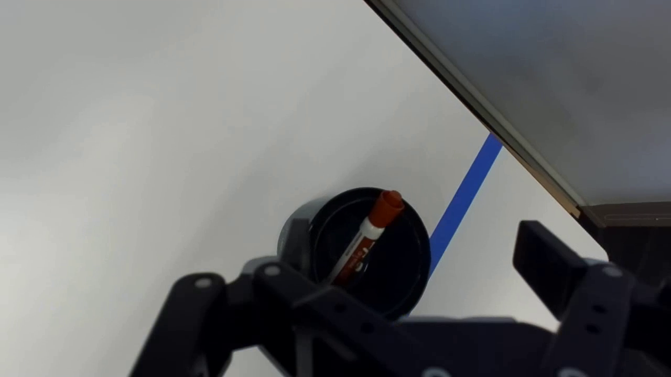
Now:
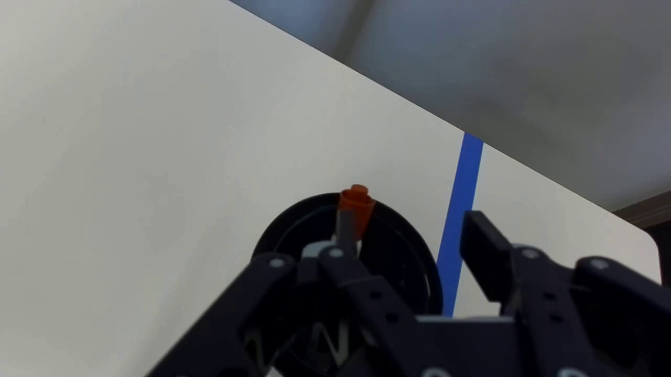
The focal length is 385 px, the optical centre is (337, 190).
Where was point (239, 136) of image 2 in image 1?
[301, 103]
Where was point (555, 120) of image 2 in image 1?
[585, 110]
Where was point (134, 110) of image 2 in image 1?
[223, 62]
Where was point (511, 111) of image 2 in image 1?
[547, 89]
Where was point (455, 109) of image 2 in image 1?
[494, 70]
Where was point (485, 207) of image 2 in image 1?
[481, 206]
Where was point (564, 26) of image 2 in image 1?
[631, 23]
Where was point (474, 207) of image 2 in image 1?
[473, 203]
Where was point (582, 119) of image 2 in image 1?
[610, 117]
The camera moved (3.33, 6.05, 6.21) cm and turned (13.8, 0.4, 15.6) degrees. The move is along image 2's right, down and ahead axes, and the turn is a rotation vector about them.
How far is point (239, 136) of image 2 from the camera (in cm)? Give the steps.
Same point in image 1: (301, 103)
Lens distortion: small
With the camera's turn undone = (301, 103) rotated by (-13.8, -0.4, -15.6) degrees = (290, 209)
Disparity in y = 209 − 136 = 73 px
Pixels from centre = 209 − 190 = 19 px
Depth = (focal length × move down − pixels from centre × move ahead) / disparity = (385 × 6.05 − 19 × 6.21) / 73 = (2329.25 − 117.99) / 73 = 2211.26 / 73 = 30.3 cm
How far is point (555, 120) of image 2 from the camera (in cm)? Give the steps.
Same point in image 1: (585, 110)
Lens distortion: small
With the camera's turn undone = (585, 110) rotated by (-13.8, -0.4, -15.6) degrees = (555, 143)
Disparity in y = 143 − 120 = 23 px
Pixels from centre = 143 − 190 = -47 px
Depth = (focal length × move down − pixels from centre × move ahead) / disparity = (385 × 6.05 − (-47) × 6.21) / 23 = (2329.25 − (-291.87)) / 23 = 2621.12 / 23 = 114.0 cm
